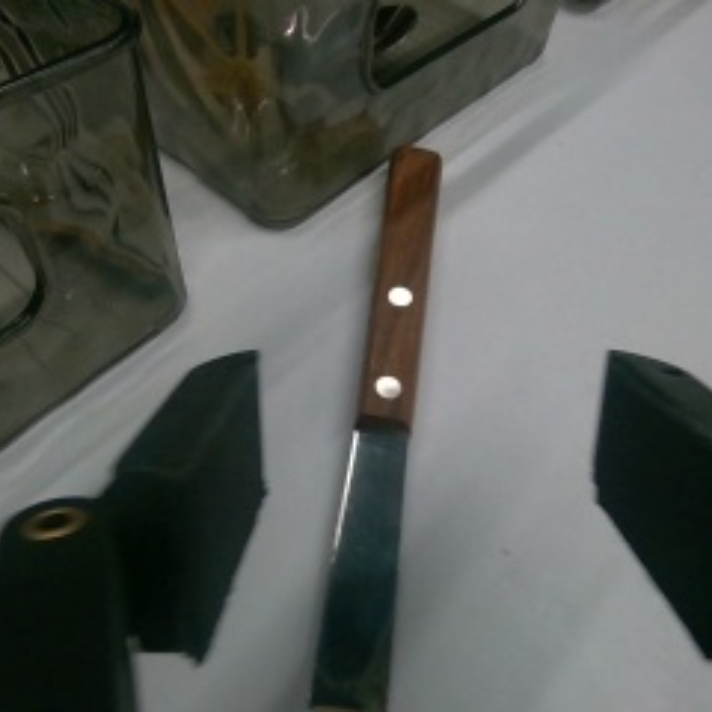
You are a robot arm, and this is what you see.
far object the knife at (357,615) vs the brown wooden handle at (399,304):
brown wooden handle
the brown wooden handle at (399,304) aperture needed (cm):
1.4
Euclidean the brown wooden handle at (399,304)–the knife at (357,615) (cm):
7.6
